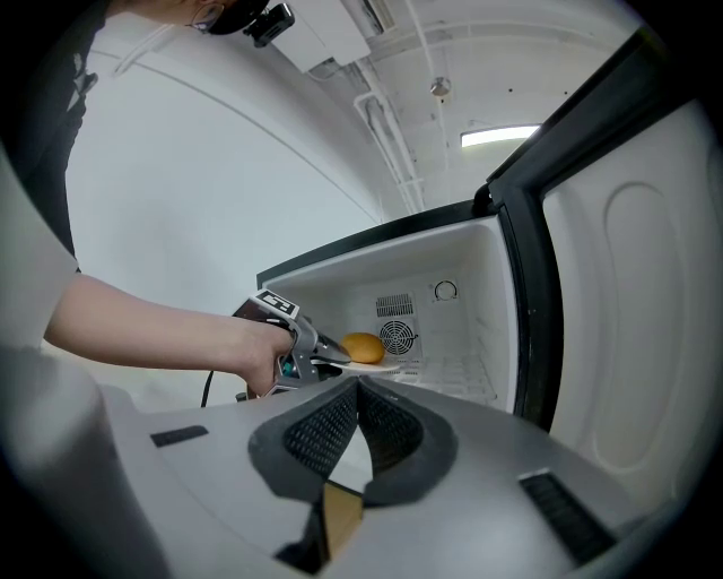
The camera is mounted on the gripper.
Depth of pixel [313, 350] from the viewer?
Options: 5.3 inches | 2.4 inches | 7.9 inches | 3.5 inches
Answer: 7.9 inches
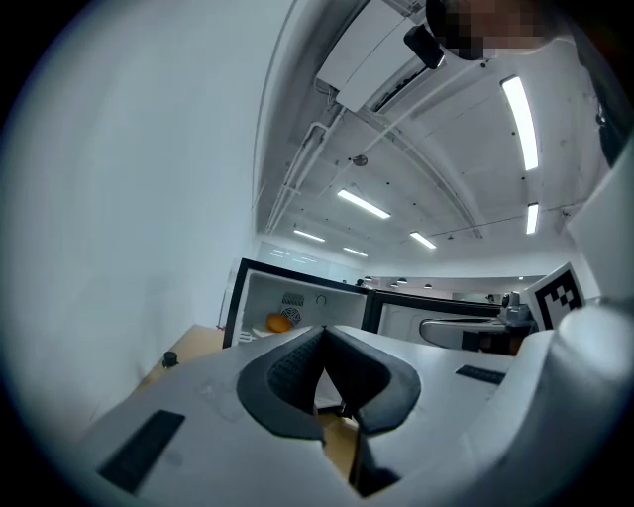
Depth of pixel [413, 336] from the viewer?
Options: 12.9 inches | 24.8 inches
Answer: 12.9 inches
